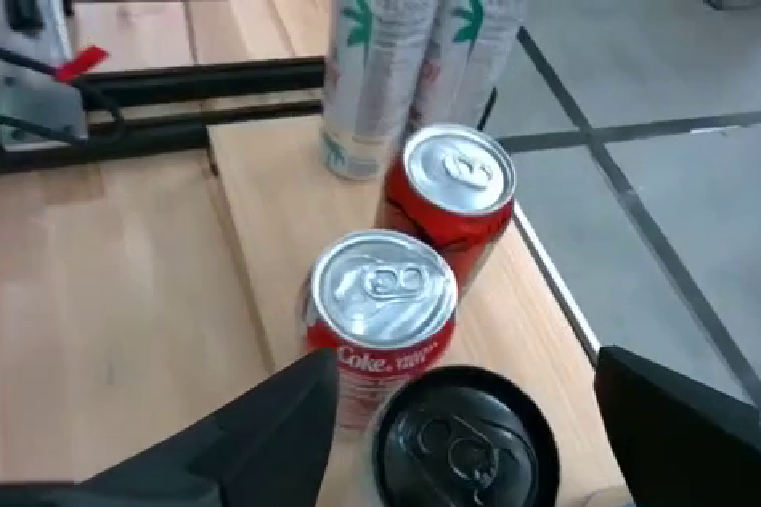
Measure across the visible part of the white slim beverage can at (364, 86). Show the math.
Physical size ≈ 5.4 cm
Endpoints: (325, 83), (413, 91)
Size in pixels = √((413 - 325)² + (91 - 83)²) = 88 px
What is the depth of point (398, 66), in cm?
29.5
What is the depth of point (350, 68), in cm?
29.7
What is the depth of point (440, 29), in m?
0.301
